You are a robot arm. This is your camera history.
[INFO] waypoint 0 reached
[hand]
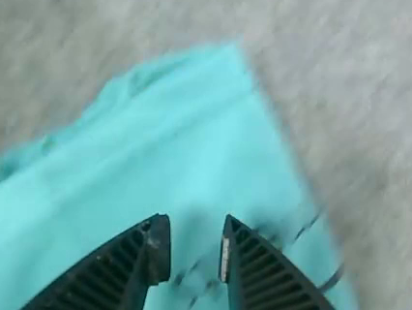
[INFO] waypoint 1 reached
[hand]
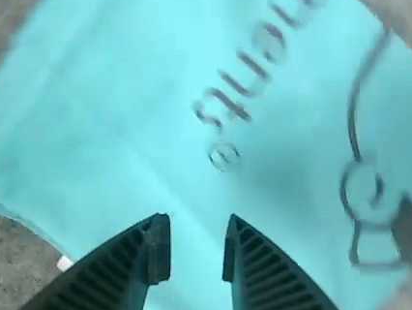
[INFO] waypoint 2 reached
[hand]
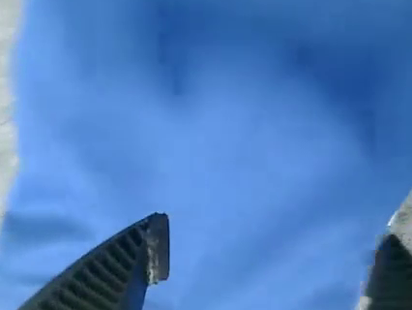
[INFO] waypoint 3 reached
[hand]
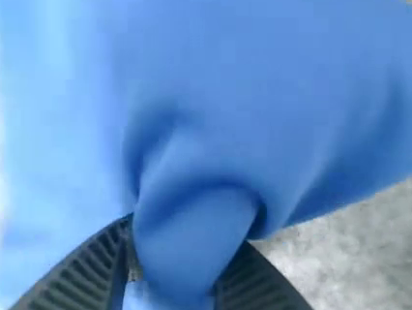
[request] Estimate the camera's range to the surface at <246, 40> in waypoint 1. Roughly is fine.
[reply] roughly 7 inches
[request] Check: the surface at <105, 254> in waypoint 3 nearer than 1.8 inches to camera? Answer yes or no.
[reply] no
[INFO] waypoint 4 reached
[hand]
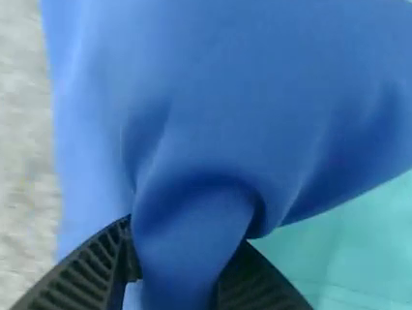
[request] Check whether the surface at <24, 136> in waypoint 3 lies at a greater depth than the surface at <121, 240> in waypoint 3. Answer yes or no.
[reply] yes
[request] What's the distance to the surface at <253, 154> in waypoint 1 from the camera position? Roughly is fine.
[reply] roughly 7 inches
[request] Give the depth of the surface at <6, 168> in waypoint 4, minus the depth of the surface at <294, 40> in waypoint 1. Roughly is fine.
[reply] 4 inches
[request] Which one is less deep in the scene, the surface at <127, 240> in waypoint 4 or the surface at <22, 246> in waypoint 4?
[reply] the surface at <127, 240> in waypoint 4
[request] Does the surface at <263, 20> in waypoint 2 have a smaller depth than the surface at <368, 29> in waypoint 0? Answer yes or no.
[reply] yes
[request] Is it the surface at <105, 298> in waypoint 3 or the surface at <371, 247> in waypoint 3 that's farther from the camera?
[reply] the surface at <371, 247> in waypoint 3
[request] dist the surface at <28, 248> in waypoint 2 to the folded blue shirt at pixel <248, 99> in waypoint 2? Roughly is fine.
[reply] roughly 5 inches
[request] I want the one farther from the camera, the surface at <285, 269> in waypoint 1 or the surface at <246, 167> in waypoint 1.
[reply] the surface at <246, 167> in waypoint 1
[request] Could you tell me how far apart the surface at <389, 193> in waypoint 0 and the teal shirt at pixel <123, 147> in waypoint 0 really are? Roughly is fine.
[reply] roughly 5 inches
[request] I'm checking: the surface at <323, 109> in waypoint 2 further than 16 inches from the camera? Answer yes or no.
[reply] no
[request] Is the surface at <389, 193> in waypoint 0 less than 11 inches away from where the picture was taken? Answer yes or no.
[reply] yes
